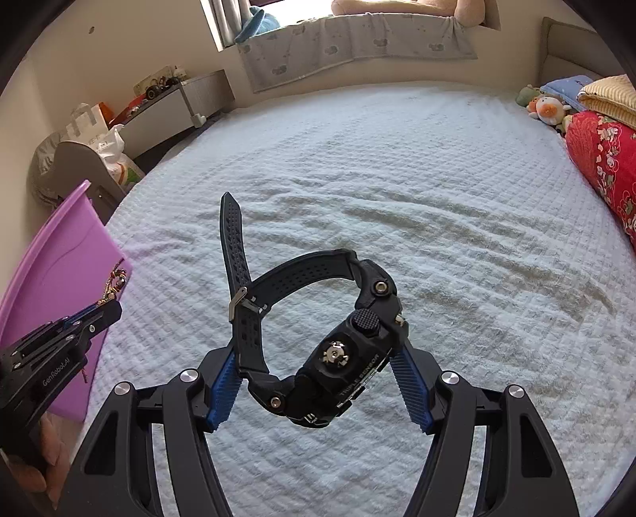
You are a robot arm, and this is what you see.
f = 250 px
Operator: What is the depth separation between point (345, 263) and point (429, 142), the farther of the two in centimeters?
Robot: 29.8 centimetres.
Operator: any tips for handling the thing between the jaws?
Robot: Grip the watch gently by its strap or case edges and avoid pressing on the face or buttons.
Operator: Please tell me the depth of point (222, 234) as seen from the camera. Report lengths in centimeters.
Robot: 12.7 centimetres.
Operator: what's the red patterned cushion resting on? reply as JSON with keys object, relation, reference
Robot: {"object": "red patterned cushion", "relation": "on", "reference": "bed"}
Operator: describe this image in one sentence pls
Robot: A black gripper holds a chunky black wristwatch over a bed with a pale quilted cover, with cushions and soft toys at the far right and a purple item at the left.
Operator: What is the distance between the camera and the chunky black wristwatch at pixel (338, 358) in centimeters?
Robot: 8.4 centimetres.
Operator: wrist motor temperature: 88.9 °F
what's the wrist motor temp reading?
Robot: The wrist motor temperature reads 88.9 °F.
